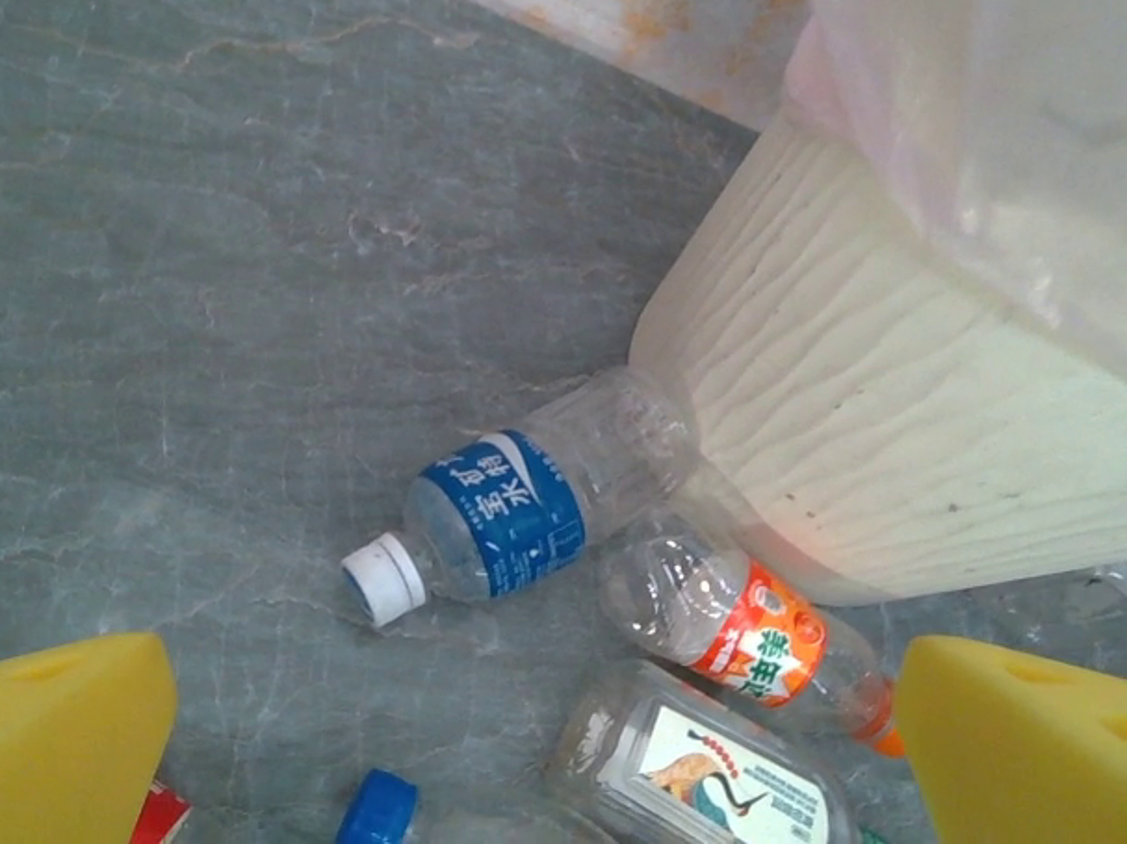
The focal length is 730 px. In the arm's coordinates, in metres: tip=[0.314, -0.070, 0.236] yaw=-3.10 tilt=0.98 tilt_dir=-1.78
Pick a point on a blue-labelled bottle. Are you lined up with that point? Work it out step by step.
Blue-labelled bottle: pixel (524, 501)
Spot straight below the gripper: (338, 747)
Error right in the picture ≈ 0.055 m
Error up in the picture ≈ 0.086 m
Picture right, in the arm's axes = (cos(yaw), sin(yaw)) = (cos(-3.10), sin(-3.10)) = (-0.999, -0.042)
Picture up, in the arm's axes = (-sin(yaw), cos(yaw)) = (0.042, -0.999)
Move = error right × picture right + error up × picture up = 0.055 × (-0.999, -0.042) + 0.086 × (0.042, -0.999) = (-0.051, -0.088) m
New position = tip + move = (0.314, -0.070) + (-0.051, -0.088) = (0.263, -0.158) m
Length of the move = √((-0.051)² + (-0.088)²) = 0.102 m
Lined up (within 0.02 m)? 0.102 ≥ 0.02, so no
